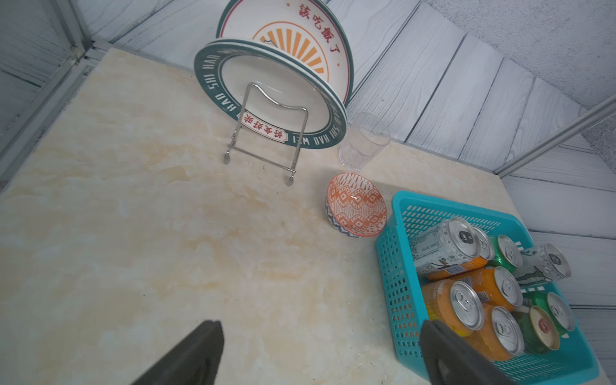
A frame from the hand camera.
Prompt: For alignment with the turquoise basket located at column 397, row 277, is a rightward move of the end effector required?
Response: yes

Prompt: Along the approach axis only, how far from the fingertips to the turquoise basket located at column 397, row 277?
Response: 7.0 in

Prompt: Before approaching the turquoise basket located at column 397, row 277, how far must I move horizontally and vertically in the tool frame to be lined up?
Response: right by 4.8 in / down by 5.9 in

